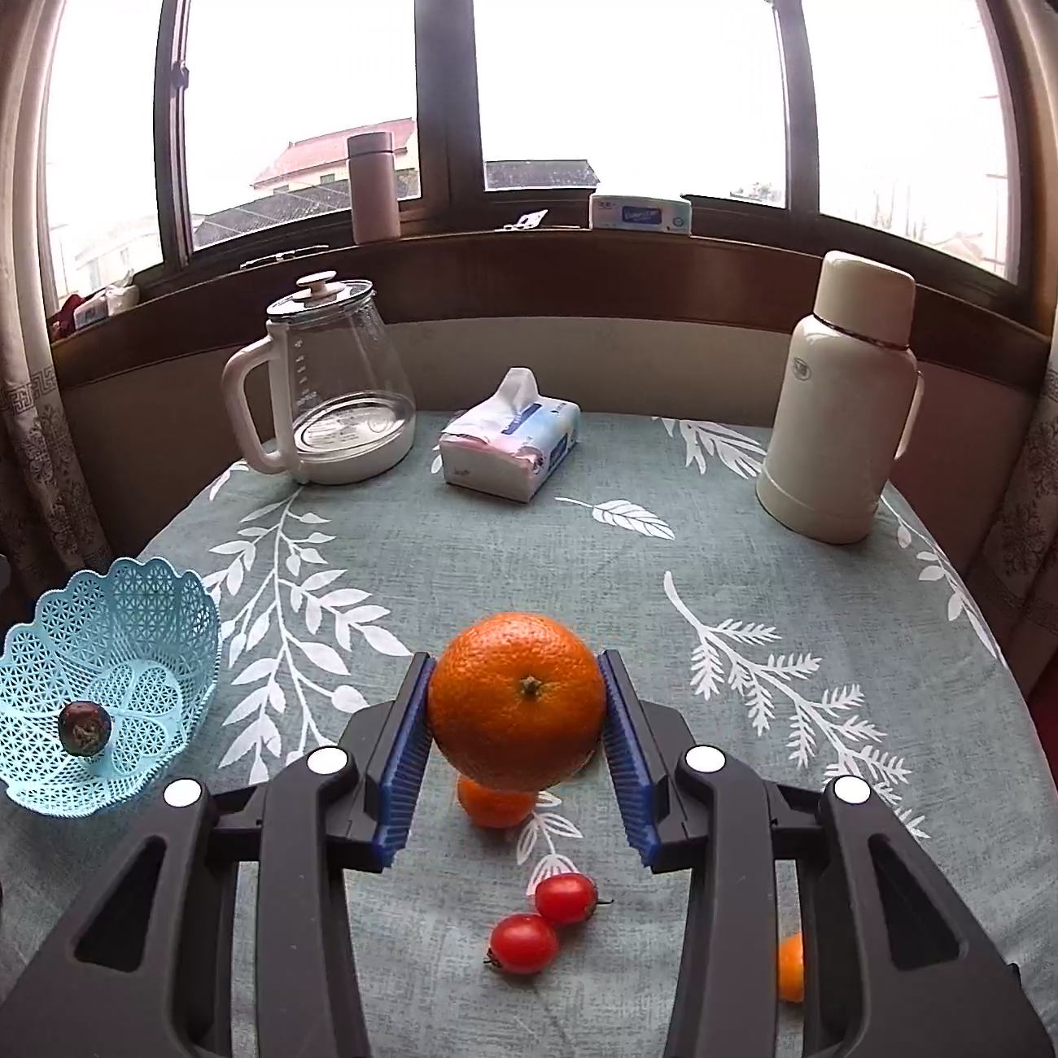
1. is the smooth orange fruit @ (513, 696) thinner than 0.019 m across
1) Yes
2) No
2)
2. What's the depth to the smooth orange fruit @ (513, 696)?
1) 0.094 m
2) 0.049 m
1)
